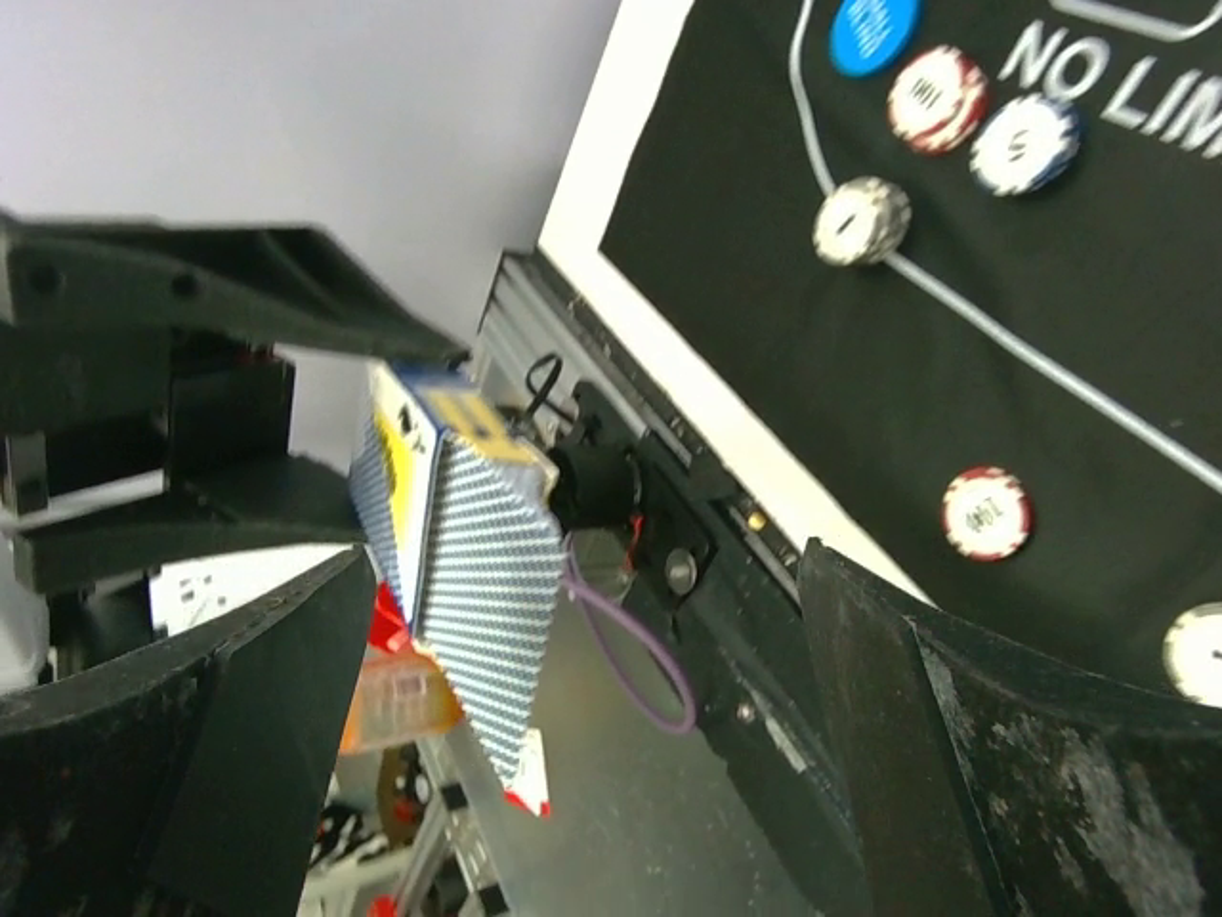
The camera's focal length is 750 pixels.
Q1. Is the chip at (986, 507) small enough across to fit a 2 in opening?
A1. Yes.

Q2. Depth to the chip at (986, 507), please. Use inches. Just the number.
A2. 13.4

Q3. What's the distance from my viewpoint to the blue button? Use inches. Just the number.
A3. 15.2

